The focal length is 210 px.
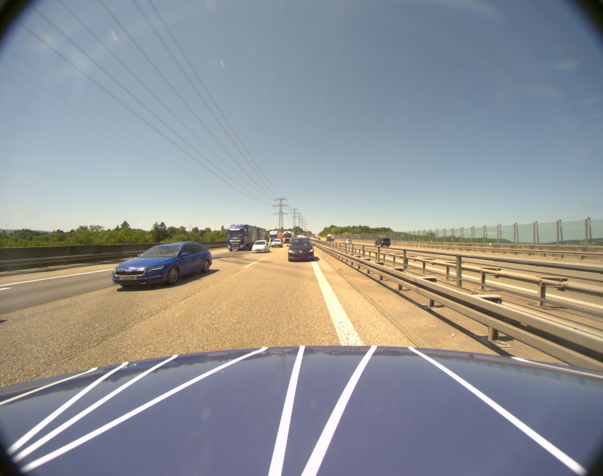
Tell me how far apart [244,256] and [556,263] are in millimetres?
25457

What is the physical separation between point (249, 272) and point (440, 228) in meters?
38.5

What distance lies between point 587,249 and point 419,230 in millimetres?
26180

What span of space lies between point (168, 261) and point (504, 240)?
113ft

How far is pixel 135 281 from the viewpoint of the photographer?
6.53m

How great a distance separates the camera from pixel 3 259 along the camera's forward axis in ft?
38.7

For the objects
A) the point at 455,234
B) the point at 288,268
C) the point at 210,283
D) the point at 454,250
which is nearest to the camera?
the point at 210,283

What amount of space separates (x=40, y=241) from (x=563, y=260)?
13350 centimetres

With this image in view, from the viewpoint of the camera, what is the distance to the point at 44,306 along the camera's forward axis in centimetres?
586

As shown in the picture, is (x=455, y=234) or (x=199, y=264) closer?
(x=199, y=264)

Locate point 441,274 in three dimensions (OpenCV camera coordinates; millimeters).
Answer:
(6240, 1538, 9526)

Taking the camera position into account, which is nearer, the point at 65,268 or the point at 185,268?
the point at 185,268

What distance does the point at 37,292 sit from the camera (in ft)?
24.7

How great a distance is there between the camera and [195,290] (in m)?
7.17

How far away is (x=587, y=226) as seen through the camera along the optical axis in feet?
58.4

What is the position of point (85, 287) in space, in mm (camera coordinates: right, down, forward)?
(-8421, 1816, 8189)

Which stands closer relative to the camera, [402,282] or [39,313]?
[402,282]

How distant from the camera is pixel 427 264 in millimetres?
7785

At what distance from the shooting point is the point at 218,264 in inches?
584

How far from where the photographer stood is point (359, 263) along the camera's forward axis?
25.1ft

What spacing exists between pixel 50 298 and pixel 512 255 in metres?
34.9

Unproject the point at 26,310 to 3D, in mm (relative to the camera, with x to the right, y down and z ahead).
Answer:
(-7218, 1832, 5541)

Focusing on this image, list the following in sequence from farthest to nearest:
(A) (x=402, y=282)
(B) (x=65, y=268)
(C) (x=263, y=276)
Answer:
(B) (x=65, y=268)
(C) (x=263, y=276)
(A) (x=402, y=282)
